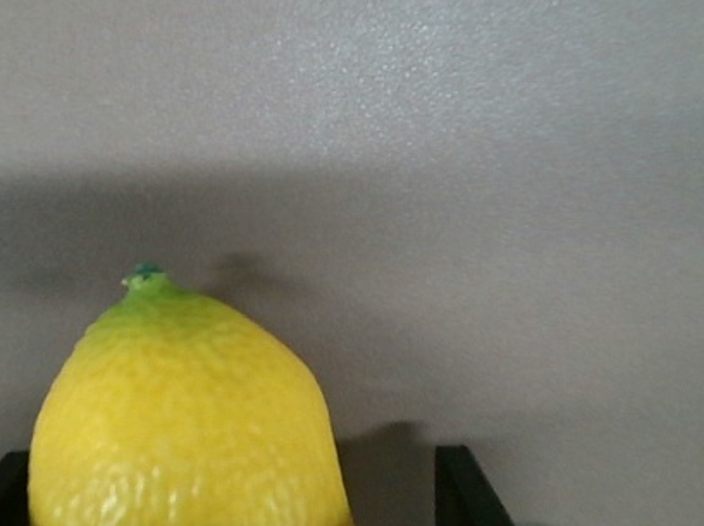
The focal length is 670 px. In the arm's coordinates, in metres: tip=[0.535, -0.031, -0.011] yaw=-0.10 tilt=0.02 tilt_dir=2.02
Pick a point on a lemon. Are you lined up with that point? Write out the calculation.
Lemon: pixel (186, 492)
Going straight down, the gripper lands at: (240, 458)
Error right in the picture ≈ -0.004 m
Error up in the picture ≈ 0.022 m, after correcting for the viewing angle (in raw pixels, the point is below the landing spot)
Picture right, in the arm's axes = (cos(yaw), sin(yaw)) = (cos(-0.10), sin(-0.10)) = (0.995, -0.100)
Picture up, in the arm's axes = (-sin(yaw), cos(yaw)) = (0.100, 0.995)
Move = error right * picture right + error up * picture up = -0.004 * (0.995, -0.100) + 0.022 * (0.100, 0.995) = (-0.002, 0.022) m
Goal = tip + move = (0.535, -0.031) + (-0.002, 0.022) = (0.533, -0.009) m
Distance to move = sqrt((-0.002)^2 + 0.022^2) = 0.022 m
Lined up (within 0.02 m)? 0.022 >= 0.02, so no
